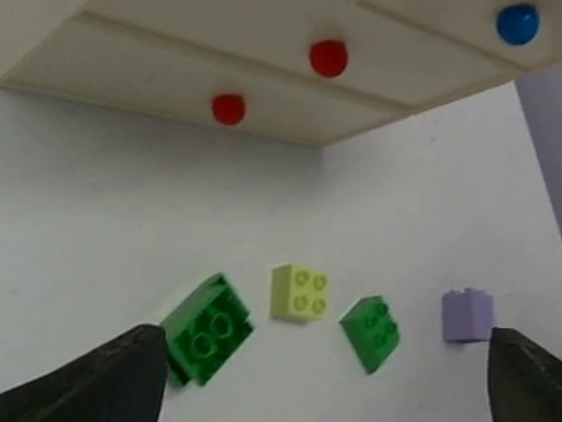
the blue knob seen at x=517, y=22 span across (centimetres): 1.8
camera-to-blue knob seen at x=517, y=22 distance (centimetres): 28.5
